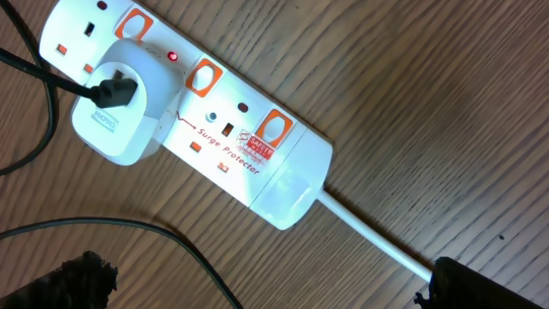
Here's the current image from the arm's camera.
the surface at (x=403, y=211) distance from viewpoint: 23 centimetres
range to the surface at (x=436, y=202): 23 centimetres
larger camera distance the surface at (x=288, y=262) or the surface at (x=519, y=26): The surface at (x=288, y=262)
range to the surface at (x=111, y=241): 27 centimetres
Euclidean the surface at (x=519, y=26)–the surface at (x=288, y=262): 22 centimetres
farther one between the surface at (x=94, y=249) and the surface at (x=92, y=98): The surface at (x=94, y=249)
